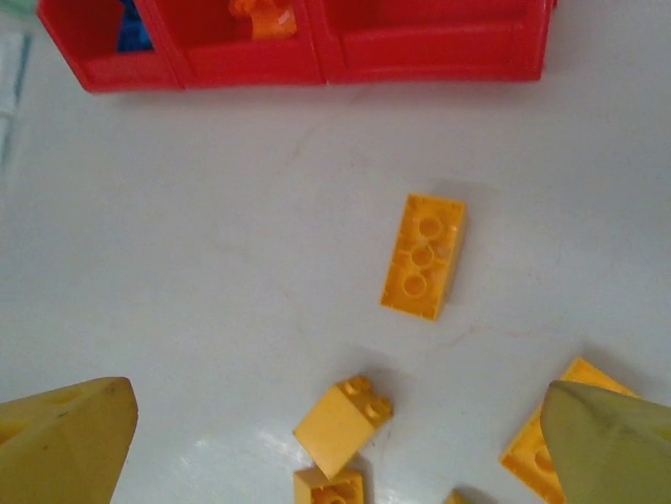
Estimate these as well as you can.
gripper opening for one of the yellow legos (cm): 3
object length the yellow legos (cm): 6
camera range to the table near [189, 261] (cm): 32
the yellow legos camera distance (cm): 22
